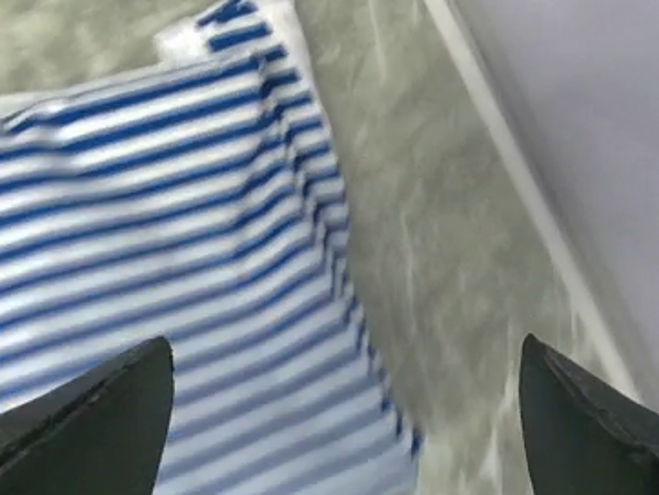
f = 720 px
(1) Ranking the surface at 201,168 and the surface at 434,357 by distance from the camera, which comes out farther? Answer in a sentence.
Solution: Of the surface at 201,168 and the surface at 434,357, the one with the larger depth is the surface at 434,357.
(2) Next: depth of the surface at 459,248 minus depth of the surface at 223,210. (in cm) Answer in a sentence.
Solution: The difference in camera distance, the surface at 459,248 minus the surface at 223,210, is 3.7 cm.
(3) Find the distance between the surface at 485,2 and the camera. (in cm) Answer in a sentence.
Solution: The range from the camera to the surface at 485,2 is 28.0 cm.
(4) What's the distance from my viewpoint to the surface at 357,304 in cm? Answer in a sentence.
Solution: Seen from the camera, the surface at 357,304 lies at a depth of 25.2 cm.
